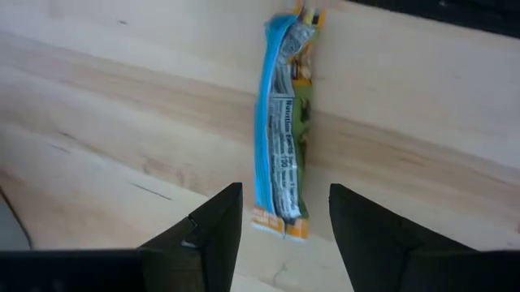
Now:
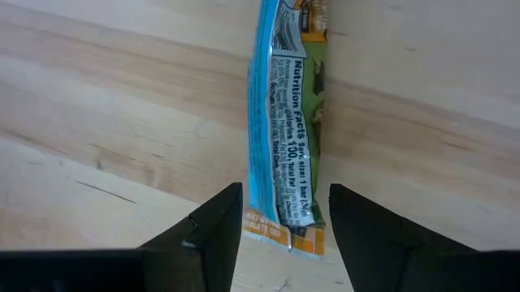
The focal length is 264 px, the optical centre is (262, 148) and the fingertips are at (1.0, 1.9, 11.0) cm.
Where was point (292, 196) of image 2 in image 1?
[284, 195]
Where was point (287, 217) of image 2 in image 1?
[281, 211]
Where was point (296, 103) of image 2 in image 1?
[287, 129]
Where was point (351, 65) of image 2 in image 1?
[330, 100]
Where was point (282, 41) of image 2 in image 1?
[277, 87]
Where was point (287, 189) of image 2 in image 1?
[280, 190]
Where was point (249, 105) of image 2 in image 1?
[255, 128]
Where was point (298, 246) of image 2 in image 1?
[289, 233]
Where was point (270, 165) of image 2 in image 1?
[269, 172]
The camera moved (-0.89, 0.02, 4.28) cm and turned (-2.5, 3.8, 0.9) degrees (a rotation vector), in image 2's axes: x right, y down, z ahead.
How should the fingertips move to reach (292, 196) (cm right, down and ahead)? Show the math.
In image 1: (284, 195)
Lens distortion: small
Corrected for the turn = (284, 195) rotated by (2.5, -3.8, -0.9) degrees = (267, 183)
Shift in x = 267 - 292 = -25 px
Pixels from centre = 267 - 262 = 5 px
Depth = (focal length * move right - pixels from centre * move ahead) / shift = (264 * (-0.89) - 5 * 4.28) / (-25) = (-234.96 - 21.4) / (-25) = -256.36 / (-25) = 10.3 cm
Right of the camera = (x - centre x) * depth / focal length = (292 - 262) * 10.3 / 264 = 1.2 cm
Down from the camera = (y - centre y) * depth / focal length = (196 - 148) * 10.3 / 264 = 1.9 cm
From the fingertips = (right, down, depth) - fingertips = (1.2, 1.9, 10.3) - (1.0, 1.9, 11.0) = (0.2, 0.0, -0.7) cm
Would closing now pinch that exact spot? yes
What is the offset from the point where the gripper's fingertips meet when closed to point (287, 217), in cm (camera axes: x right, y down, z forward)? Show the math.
In image 1: (281, 211)
Lens distortion: small
Corrected for the turn = (281, 211) rotated by (2.5, -3.8, -0.9) degrees = (264, 199)
Shift in x = 264 - 287 = -23 px
Pixels from centre = 264 - 262 = 2 px
Depth = (focal length * move right - pixels from centre * move ahead) / shift = (264 * (-0.89) - 2 * 4.28) / (-23) = (-234.96 - 8.56) / (-23) = -243.52 / (-23) = 10.6 cm
Right of the camera = (x - centre x) * depth / focal length = (287 - 262) * 10.6 / 264 = 1.0 cm
Down from the camera = (y - centre y) * depth / focal length = (217 - 148) * 10.6 / 264 = 2.8 cm
From the fingertips = (right, down, depth) - fingertips = (1.0, 2.8, 10.6) - (1.0, 1.9, 11.0) = (0.0, 0.9, -0.4) cm
Would closing now pinch that exact spot? yes
